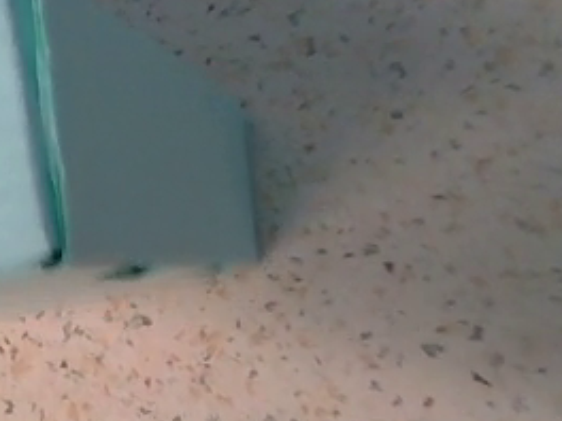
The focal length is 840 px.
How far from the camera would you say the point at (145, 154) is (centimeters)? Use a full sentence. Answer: From where the picture was taken, the point at (145, 154) is about 13.7 cm away.
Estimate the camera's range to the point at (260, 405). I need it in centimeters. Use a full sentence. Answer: In camera coordinates, the point at (260, 405) has a depth of 19.8 cm.
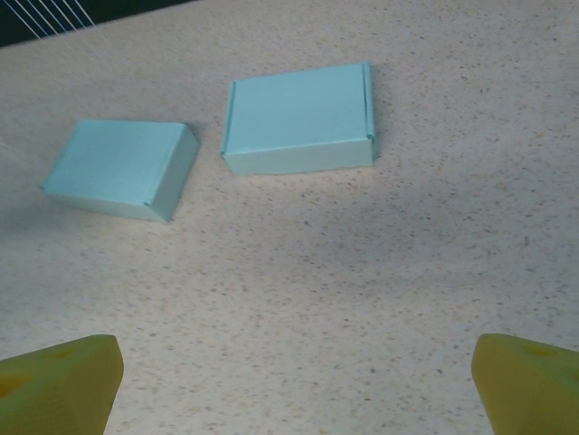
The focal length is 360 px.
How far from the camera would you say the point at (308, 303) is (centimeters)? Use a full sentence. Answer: From where the picture was taken, the point at (308, 303) is about 31.6 cm away.
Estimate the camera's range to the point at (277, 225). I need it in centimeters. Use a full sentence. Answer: In camera coordinates, the point at (277, 225) has a depth of 35.6 cm.
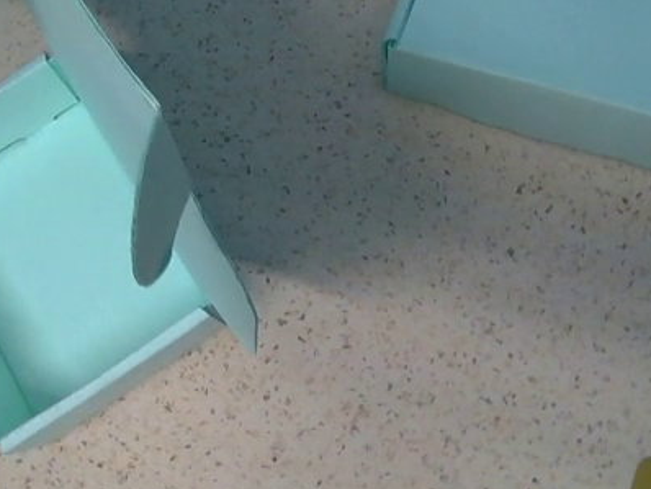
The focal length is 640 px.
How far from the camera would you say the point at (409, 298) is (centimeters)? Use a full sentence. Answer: From where the picture was taken, the point at (409, 298) is about 29.7 cm away.
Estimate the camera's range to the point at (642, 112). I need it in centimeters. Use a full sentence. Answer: In camera coordinates, the point at (642, 112) has a depth of 27.1 cm.
